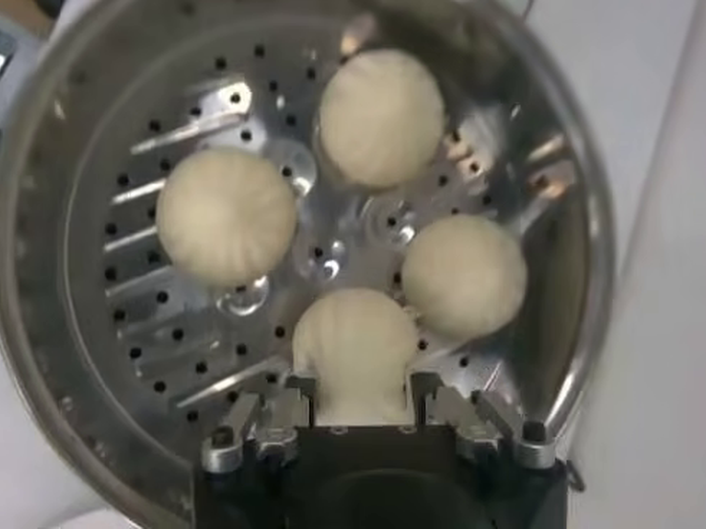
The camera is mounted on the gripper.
Prompt: How far apart, point to point, are point (493, 322) and point (367, 82), in cm? Number only.
Response: 14.5

Prompt: I want to know how far point (460, 196) is from the camera. [cm] Number only.
Response: 30.5

Prompt: From this vantage point, how far off is point (335, 164), in cm? Number only.
Response: 27.0

Prompt: Depth check: which is nearer the camera, point (367, 82) or point (626, 78)?
Response: point (367, 82)

Prompt: Quick one: depth of point (327, 135), in cm? Number only.
Response: 26.3

Prompt: For this image, determine the depth of point (493, 322). [cm] Number only.
Response: 26.0

Prompt: depth from camera for point (180, 354)
[cm] Number only.
Response: 26.8

